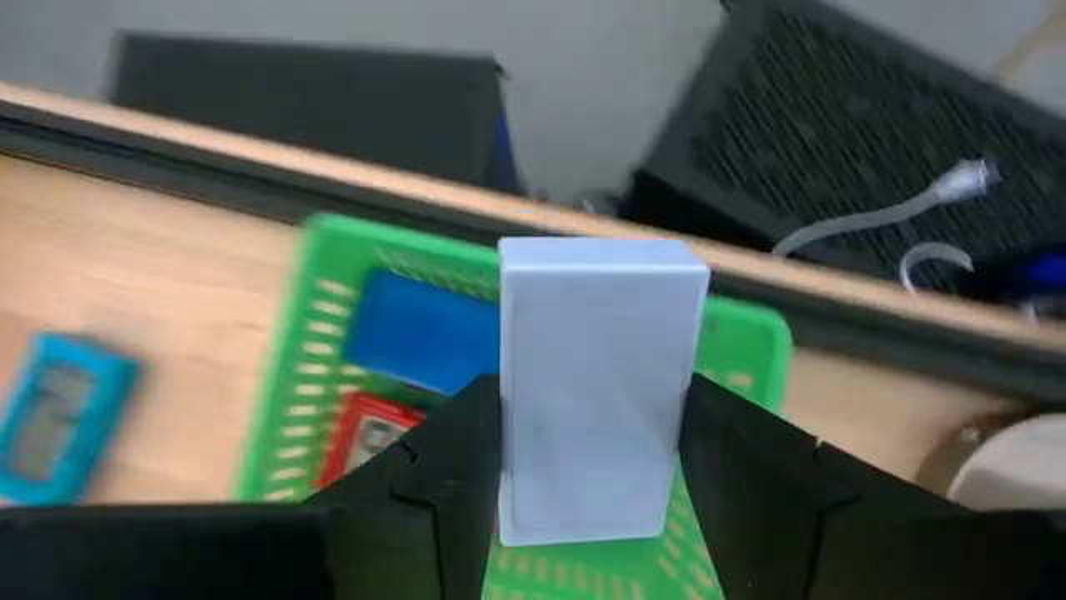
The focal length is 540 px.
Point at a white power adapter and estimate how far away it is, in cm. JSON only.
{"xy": [602, 302], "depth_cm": 9.3}
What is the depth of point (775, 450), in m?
0.072
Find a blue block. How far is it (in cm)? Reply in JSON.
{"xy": [423, 332], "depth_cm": 18.6}
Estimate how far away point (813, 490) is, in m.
0.062
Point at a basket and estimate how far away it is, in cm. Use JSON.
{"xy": [657, 567], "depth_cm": 19.7}
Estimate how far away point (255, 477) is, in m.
0.166
